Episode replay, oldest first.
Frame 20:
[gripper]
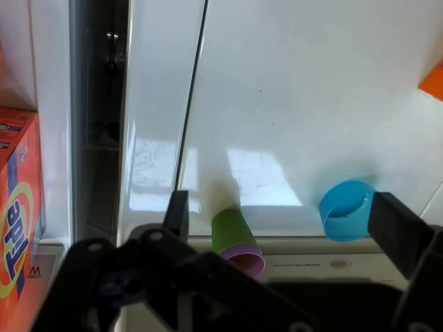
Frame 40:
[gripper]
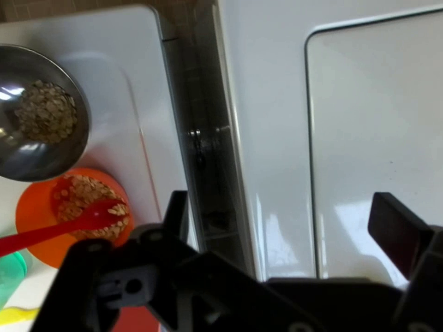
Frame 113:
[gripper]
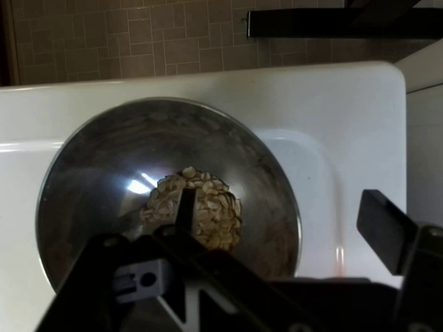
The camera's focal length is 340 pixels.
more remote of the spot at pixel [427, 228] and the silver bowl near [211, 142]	The silver bowl near [211, 142]
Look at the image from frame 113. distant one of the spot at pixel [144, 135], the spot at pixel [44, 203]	The spot at pixel [144, 135]
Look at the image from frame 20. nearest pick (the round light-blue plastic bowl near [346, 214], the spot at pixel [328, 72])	The spot at pixel [328, 72]
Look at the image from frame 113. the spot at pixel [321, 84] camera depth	19.4cm
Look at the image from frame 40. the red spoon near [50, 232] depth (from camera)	33.8cm
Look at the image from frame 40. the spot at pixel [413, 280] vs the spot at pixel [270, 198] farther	The spot at pixel [270, 198]
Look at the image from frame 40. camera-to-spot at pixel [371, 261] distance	45.7cm
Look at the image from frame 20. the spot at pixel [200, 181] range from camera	53.2cm
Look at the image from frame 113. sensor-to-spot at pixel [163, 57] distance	107.3cm
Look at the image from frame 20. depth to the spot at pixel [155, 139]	47.5cm
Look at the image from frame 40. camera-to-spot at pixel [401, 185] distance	42.1cm
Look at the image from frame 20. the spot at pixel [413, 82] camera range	51.0cm
